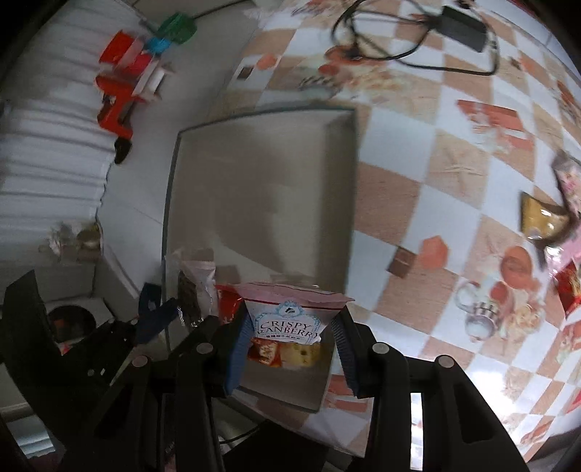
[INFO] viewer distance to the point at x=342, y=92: 19 centimeters
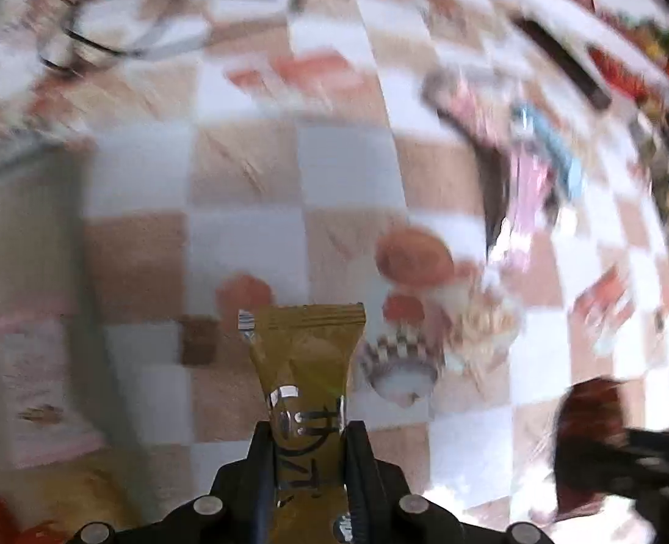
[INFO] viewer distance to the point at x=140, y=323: 20 centimeters
